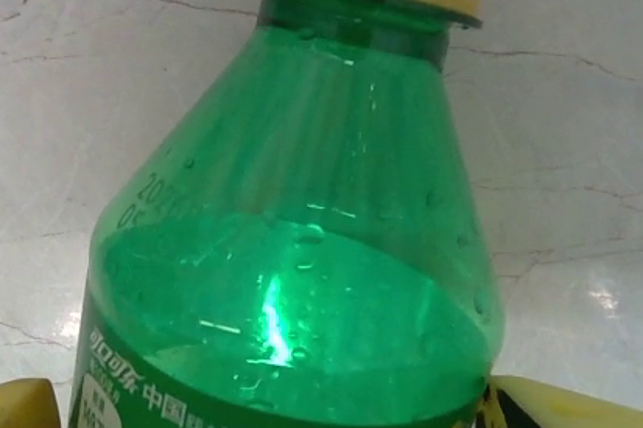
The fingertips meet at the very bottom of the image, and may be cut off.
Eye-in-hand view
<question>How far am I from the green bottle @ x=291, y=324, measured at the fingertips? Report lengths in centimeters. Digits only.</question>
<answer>3.0</answer>
